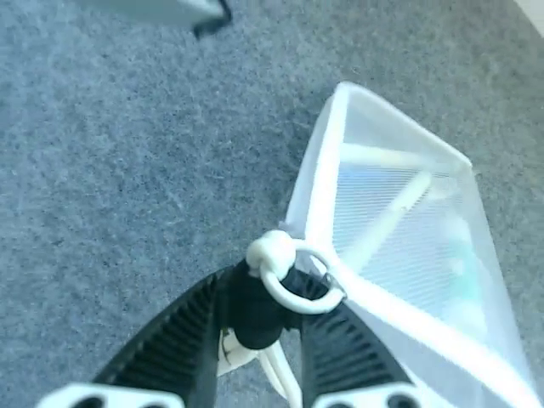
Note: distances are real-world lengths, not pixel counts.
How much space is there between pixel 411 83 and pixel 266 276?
0.281 meters

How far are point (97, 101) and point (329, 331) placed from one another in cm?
22.4

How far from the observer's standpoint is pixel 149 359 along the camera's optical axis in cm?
8.3

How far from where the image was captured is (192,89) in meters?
0.267

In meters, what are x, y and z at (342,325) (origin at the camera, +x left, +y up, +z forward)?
(-0.015, -0.030, 0.094)

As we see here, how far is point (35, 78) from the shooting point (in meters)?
0.240

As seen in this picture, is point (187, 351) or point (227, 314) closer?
point (187, 351)

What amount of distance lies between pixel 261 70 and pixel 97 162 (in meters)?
0.133

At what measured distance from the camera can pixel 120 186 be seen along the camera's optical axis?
0.237 metres

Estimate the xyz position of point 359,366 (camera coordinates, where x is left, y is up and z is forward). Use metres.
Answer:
(-0.016, -0.035, 0.082)

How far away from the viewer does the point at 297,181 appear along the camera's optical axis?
26.5cm

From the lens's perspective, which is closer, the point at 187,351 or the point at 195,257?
the point at 187,351

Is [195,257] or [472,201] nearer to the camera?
[195,257]

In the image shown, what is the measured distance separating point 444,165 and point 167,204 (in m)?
0.209

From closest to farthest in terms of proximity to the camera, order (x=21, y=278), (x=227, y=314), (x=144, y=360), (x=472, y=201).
1. (x=144, y=360)
2. (x=227, y=314)
3. (x=21, y=278)
4. (x=472, y=201)

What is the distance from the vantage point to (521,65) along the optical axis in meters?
0.372

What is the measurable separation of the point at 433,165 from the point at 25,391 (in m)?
0.293

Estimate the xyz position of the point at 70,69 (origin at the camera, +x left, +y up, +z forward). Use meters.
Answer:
(0.137, 0.087, 0.248)

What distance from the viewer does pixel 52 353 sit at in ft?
0.667

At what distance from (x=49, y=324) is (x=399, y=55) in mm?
322

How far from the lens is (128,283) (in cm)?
22.3

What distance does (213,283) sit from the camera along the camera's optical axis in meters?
0.109

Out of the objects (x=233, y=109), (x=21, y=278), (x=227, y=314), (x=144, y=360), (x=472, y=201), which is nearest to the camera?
(x=144, y=360)
